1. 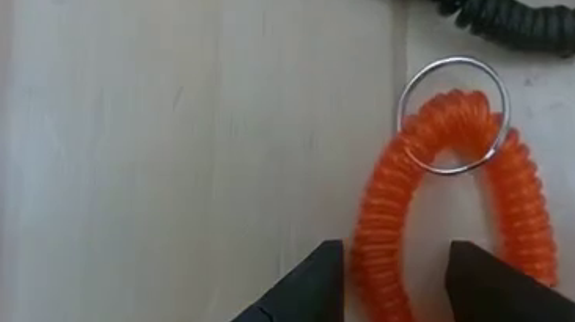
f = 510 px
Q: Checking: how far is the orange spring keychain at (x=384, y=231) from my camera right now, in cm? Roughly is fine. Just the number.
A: 11
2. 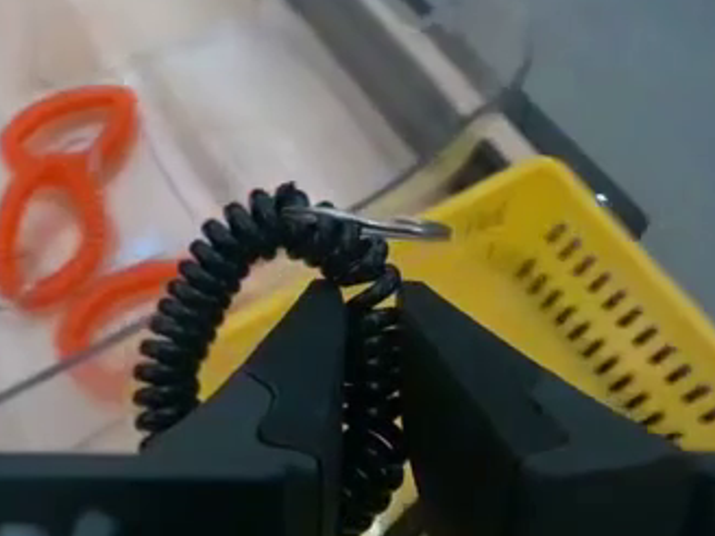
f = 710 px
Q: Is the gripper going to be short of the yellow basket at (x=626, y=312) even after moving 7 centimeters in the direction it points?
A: yes
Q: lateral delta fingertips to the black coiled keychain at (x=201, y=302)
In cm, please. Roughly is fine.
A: 3 left
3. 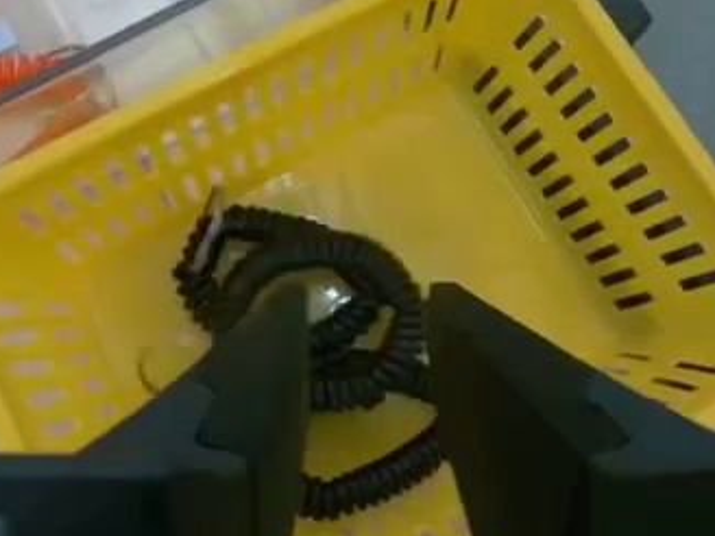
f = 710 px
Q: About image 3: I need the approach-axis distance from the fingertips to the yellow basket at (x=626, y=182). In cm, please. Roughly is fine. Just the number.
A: 6
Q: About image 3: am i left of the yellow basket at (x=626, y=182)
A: yes
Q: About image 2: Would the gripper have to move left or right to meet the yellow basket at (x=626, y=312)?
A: right
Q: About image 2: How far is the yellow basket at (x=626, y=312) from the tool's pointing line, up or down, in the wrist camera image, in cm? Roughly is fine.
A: 6 down
